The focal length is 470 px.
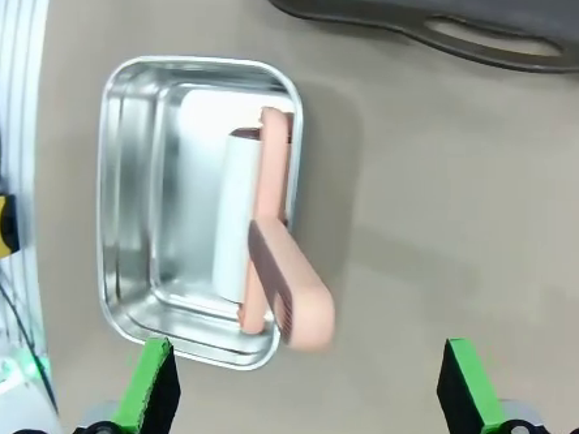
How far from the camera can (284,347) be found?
0.333 meters

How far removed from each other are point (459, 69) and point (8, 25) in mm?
567

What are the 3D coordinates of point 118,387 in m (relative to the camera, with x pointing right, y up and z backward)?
(-0.156, -0.152, -0.388)

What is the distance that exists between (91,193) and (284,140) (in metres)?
0.188

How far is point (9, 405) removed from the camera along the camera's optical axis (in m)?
0.570

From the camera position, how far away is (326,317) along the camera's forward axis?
0.506 ft

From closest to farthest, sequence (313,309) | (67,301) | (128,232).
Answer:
(313,309)
(128,232)
(67,301)

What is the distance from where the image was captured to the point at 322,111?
0.967ft

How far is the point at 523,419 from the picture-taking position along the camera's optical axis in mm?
93

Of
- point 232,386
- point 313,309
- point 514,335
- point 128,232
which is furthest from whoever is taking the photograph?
point 232,386

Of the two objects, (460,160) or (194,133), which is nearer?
(460,160)

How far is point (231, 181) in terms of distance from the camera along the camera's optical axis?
0.270m

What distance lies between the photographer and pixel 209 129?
1.033ft

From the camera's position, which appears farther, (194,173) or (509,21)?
(194,173)

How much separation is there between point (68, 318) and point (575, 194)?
1.360 ft

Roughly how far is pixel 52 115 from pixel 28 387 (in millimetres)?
472

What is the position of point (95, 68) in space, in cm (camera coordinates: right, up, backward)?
(-15.1, 11.5, -33.4)

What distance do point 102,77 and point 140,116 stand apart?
6.5cm

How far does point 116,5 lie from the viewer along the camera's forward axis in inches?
12.61

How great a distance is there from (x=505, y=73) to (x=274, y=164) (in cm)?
15.2

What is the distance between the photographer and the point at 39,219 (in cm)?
37.6

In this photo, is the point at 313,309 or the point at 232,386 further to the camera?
the point at 232,386

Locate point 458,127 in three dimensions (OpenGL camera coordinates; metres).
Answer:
(0.103, 0.056, -0.274)
